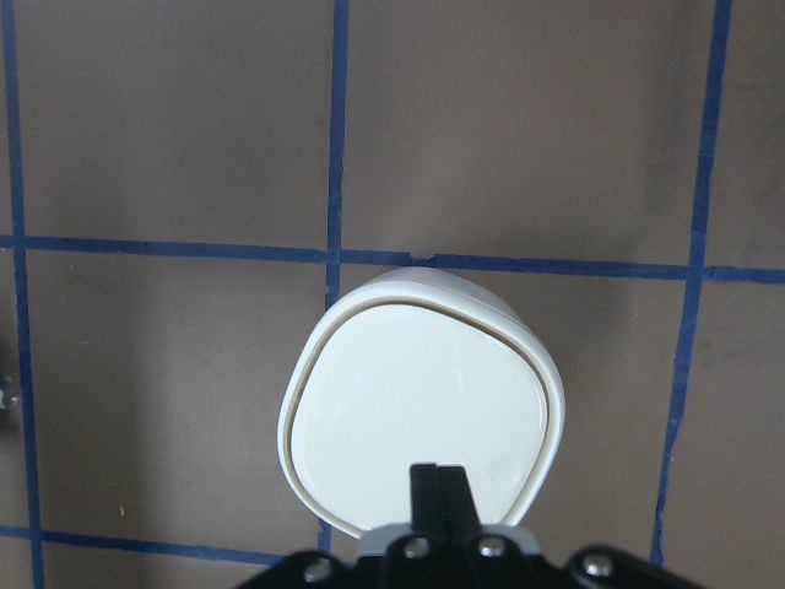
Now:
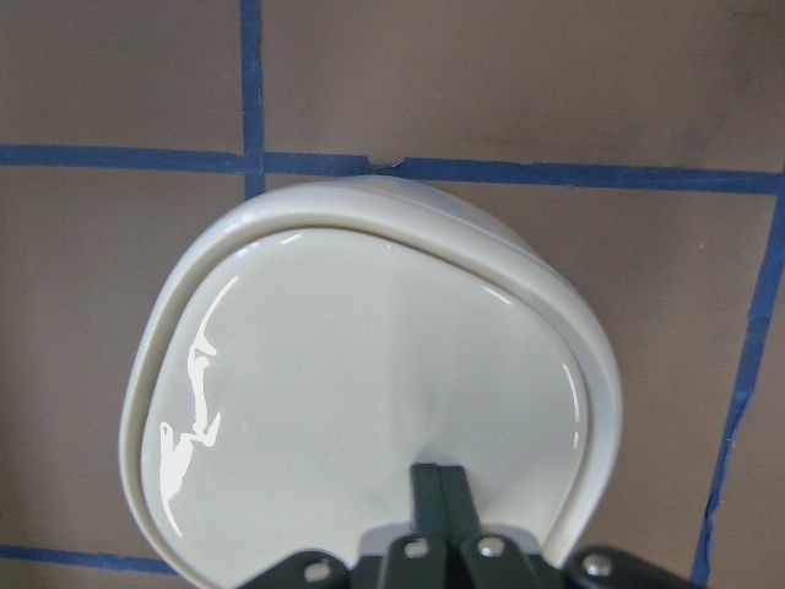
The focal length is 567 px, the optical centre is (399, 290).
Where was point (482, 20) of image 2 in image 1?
[485, 168]
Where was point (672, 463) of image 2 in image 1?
[628, 472]
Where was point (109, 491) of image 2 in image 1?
[210, 494]
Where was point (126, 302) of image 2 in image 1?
[237, 351]
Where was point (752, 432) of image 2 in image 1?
[685, 449]
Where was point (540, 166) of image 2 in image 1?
[525, 260]
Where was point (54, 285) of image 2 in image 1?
[187, 338]
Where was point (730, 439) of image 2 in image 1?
[669, 455]
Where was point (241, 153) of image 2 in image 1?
[324, 250]
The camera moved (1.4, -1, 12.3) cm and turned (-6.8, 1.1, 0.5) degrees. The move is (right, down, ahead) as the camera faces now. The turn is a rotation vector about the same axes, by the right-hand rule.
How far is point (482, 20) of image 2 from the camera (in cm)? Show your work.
In image 1: (485, 168)
Lens distortion: small
With the camera's turn undone = (485, 168) rotated by (6.8, -1.1, -0.5) degrees = (475, 95)
Parallax in y = 95 - 20 = 75 px
Pixels from centre = 95 - 290 = -195 px
Depth = (focal length × move down - pixels from centre × move ahead) / parallax = (567 × (-1) - (-195) × 12.3) / 75 = (-567 - (-2398.5)) / 75 = 1831.5 / 75 = 24.4 cm
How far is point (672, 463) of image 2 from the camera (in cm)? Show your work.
In image 1: (628, 472)
Lens distortion: small
With the camera's turn undone = (628, 472) rotated by (6.8, -1.1, -0.5) degrees = (610, 397)
Parallax in y = 397 - 463 = -66 px
Pixels from centre = 397 - 290 = 107 px
Depth = (focal length × move down - pixels from centre × move ahead) / parallax = (567 × (-1) - 107 × 12.3) / (-66) = (-567 - 1316.1) / (-66) = -1883.1 / (-66) = 28.5 cm
